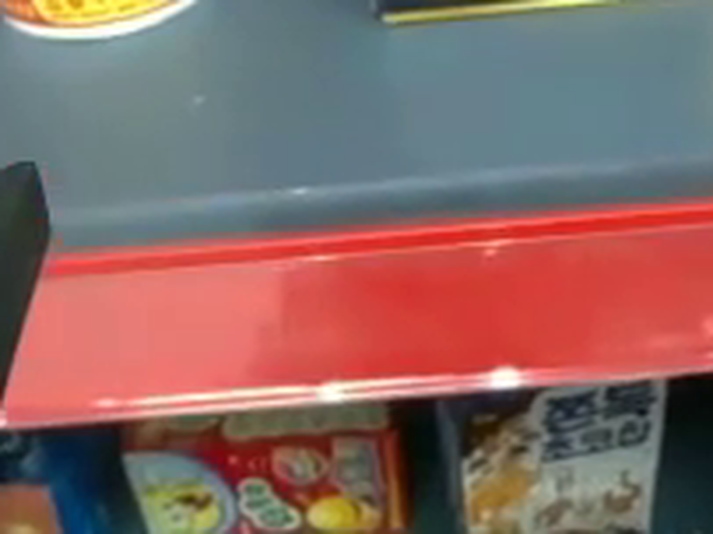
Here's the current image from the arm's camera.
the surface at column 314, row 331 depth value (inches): 11
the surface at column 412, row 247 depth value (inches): 10
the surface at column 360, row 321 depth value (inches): 11
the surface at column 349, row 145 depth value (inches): 11
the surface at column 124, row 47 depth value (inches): 13
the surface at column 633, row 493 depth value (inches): 24
